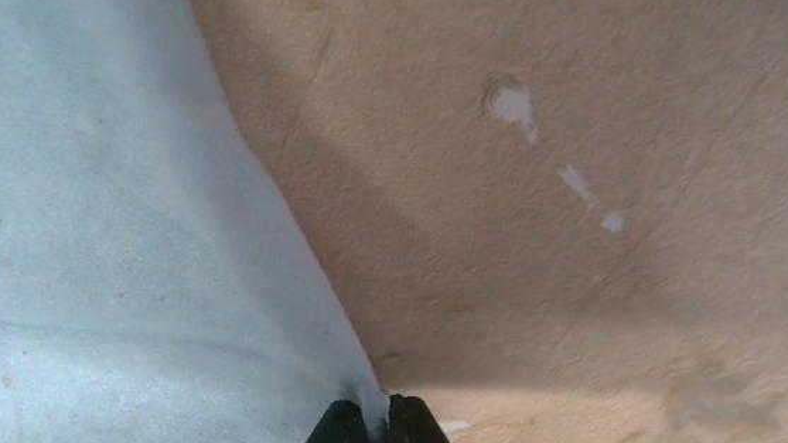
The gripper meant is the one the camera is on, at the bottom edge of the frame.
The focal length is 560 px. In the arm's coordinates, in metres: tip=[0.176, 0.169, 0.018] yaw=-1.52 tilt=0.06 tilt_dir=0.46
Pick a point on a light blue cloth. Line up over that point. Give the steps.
Light blue cloth: at (139, 341)
Spot straight below the gripper: (378, 421)
Error right in the picture ≈ -0.043 m
Error up in the picture ≈ 0.011 m
Picture right, in the arm's axes = (cos(yaw), sin(yaw)) = (cos(-1.52), sin(-1.52)) = (0.051, -0.999)
Picture up, in the arm's axes = (-sin(yaw), cos(yaw)) = (0.999, 0.051)
Move = error right · picture right + error up · picture up = -0.043 · (0.051, -0.999) + 0.011 · (0.999, 0.051) = (0.009, 0.044) m
Target = tip + move = (0.176, 0.169) + (0.009, 0.044) = (0.185, 0.213) m
Length of the move = √(0.009² + 0.044²) = 0.045 m
Already lined up (within 0.02 m)? 0.045 ≥ 0.02, so no
